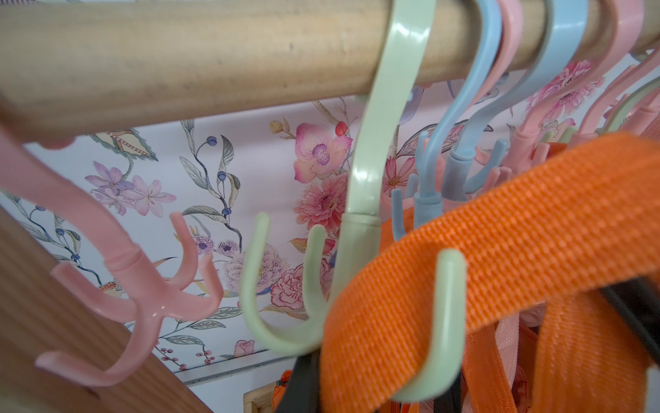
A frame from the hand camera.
Checking alignment with the orange strap seen at <560, 234>: does the arm go left or right?
Answer:
Right.
Would you say the end effector should go up or down, in its camera view, to point directly at the orange strap seen at <560, 234>?
Answer:
Up.
